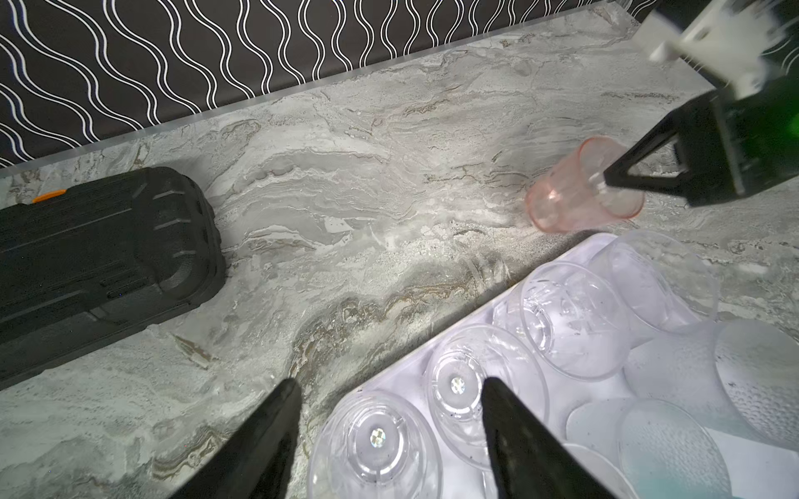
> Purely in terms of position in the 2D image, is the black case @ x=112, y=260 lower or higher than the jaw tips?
Higher.
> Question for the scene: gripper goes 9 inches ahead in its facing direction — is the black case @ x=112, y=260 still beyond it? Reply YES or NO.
NO
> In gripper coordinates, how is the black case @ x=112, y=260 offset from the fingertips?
24.5 centimeters to the left, 4.1 centimeters down, 14.6 centimeters forward.
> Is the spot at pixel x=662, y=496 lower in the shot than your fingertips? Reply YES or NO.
YES.
